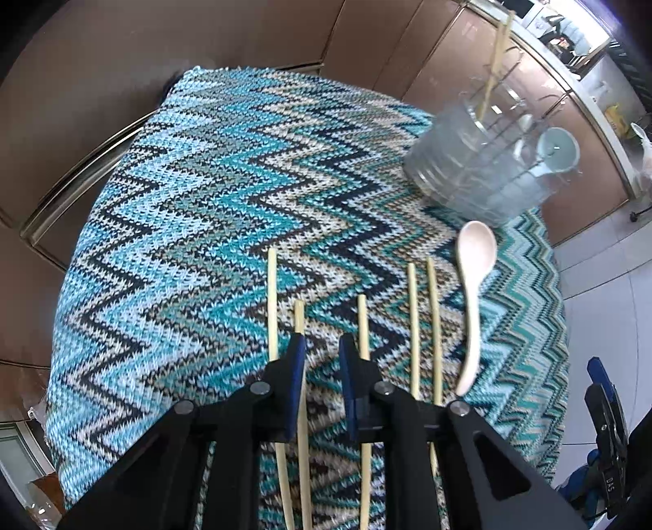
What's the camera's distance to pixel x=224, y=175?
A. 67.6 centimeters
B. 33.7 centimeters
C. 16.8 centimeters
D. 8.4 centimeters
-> C
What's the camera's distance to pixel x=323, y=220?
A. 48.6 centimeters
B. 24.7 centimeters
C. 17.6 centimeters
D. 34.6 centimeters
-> C
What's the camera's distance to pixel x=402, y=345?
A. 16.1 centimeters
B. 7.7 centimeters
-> A
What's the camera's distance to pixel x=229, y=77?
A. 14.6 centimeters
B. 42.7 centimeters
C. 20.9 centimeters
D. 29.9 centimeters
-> C
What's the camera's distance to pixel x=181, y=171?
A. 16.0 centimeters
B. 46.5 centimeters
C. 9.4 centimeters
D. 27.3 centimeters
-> A
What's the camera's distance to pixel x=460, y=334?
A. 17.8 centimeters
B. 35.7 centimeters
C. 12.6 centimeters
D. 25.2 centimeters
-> A
